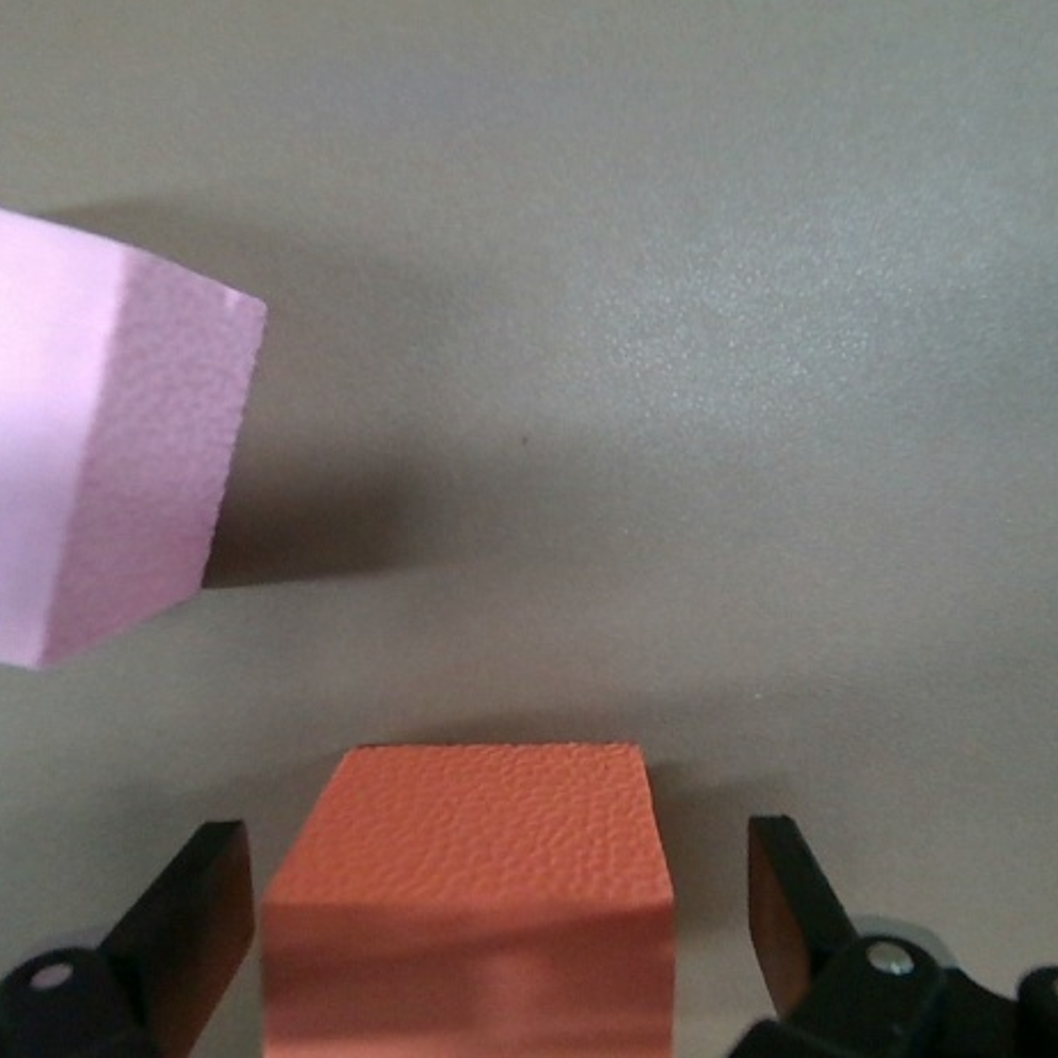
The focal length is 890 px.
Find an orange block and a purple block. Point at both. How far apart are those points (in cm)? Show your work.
Orange block: at (470, 898), depth: about 12.5 cm
Purple block: at (37, 381), depth: about 11.4 cm
Offset in the image plane: about 9.0 cm
Depth offset = 12.5 - 11.4 = 1.1 cm
Total distance = sqrt(offset in the image plane^2 + depth offset^2) = sqrt(9.0^2 + 1.1^2) = 9.1 cm
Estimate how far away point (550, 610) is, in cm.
17.9
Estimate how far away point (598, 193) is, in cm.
17.1
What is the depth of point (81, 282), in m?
0.113
